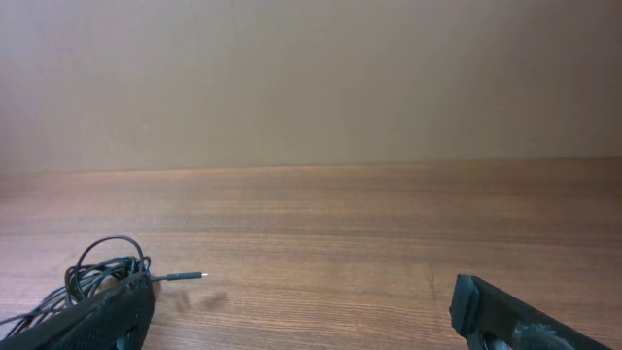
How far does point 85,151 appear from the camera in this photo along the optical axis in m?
0.715

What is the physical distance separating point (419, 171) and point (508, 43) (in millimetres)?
248

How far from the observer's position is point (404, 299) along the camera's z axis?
31.5 centimetres

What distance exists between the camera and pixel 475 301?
0.086 m

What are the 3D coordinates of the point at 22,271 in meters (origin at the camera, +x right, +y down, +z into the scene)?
(-0.381, 0.131, 0.417)

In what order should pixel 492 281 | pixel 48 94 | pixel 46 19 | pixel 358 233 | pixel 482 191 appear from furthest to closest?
pixel 48 94 > pixel 46 19 > pixel 482 191 > pixel 358 233 > pixel 492 281

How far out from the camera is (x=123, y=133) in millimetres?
681

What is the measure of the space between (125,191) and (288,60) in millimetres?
404

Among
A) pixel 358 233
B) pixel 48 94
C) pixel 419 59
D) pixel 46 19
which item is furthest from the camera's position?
pixel 48 94

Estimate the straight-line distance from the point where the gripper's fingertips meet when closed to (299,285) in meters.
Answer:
0.268

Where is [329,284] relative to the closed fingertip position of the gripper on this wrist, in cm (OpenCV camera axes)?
(2.4, 8.6, 24.9)

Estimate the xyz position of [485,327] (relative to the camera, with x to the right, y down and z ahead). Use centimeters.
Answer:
(4.6, 4.0, 8.2)

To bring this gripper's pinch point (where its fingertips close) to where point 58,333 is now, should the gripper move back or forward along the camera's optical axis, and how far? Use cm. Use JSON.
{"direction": "back", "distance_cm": 3.5}

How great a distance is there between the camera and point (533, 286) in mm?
315

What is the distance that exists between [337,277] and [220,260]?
152 mm

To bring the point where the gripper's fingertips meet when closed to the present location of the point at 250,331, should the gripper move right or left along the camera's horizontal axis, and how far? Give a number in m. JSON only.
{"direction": "left", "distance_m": 0.055}

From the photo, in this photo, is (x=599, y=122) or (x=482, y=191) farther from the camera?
(x=599, y=122)

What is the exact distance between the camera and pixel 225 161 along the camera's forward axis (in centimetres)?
67.4

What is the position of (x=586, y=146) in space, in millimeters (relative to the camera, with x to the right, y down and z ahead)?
(494, -49, 553)

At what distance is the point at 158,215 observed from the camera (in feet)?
1.705

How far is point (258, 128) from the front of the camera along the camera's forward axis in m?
0.631

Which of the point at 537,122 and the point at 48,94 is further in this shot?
the point at 48,94

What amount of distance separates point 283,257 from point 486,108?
436 mm

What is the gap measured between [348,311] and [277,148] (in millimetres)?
396

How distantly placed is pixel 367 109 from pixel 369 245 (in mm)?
280

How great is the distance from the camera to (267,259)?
15.46 inches

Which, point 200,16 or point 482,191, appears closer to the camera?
point 482,191
